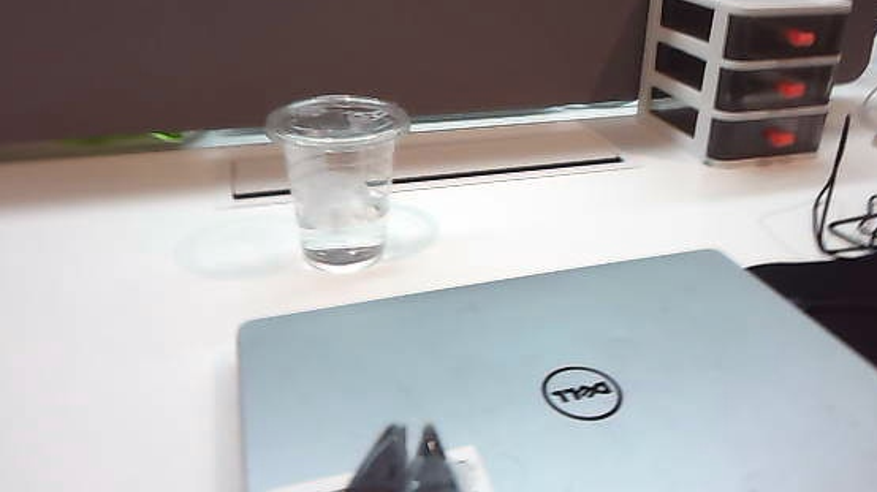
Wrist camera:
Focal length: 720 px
A graduated filter darkens the photo progressively toward its top edge. Which of the cup or the silver laptop gets darkened more?
Answer: the cup
Which direction, left or right, would the silver laptop need to go to end up on the other side of the cup as seen by the camera?
Answer: left
Tap the cup on its left side, camera view. Does the cup end up farther or closer, relative to the silver laptop?
Answer: closer
If y coordinates were measured upward from the bottom edge of the photo, which of the cup or the silver laptop would have the smaller y?
Answer: the silver laptop
